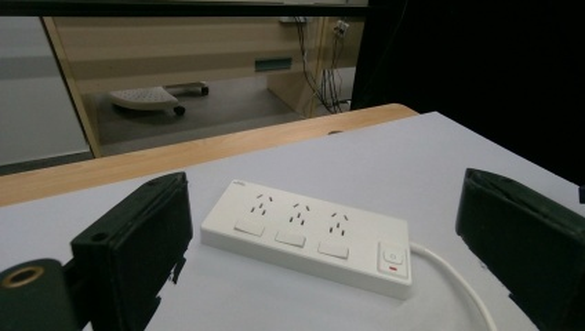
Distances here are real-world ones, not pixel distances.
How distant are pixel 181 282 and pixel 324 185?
0.716 feet

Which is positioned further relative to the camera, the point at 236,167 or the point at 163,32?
the point at 163,32

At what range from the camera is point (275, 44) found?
4.999 ft

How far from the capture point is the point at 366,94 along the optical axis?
1.56m

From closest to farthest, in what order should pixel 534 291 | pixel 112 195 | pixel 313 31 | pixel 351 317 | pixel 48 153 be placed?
pixel 534 291 < pixel 351 317 < pixel 112 195 < pixel 48 153 < pixel 313 31

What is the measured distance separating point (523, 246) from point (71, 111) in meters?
1.52

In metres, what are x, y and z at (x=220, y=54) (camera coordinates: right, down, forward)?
(-0.346, -0.529, 1.419)

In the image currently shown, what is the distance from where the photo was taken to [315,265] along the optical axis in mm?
291

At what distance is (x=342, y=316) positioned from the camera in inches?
10.60

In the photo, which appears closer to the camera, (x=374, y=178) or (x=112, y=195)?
(x=112, y=195)

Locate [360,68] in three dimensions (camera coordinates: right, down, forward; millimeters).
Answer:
(350, -503, 1541)

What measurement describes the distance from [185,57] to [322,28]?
72.2cm

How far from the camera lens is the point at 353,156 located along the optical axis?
1.581ft

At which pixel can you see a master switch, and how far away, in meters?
[392,259], 0.293 meters

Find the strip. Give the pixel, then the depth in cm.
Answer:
[308,233], 31.2 cm

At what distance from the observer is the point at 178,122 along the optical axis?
1758mm

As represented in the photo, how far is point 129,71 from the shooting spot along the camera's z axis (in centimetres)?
127.4

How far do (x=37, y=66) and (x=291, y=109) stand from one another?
1321 millimetres

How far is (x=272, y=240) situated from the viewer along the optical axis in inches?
11.80
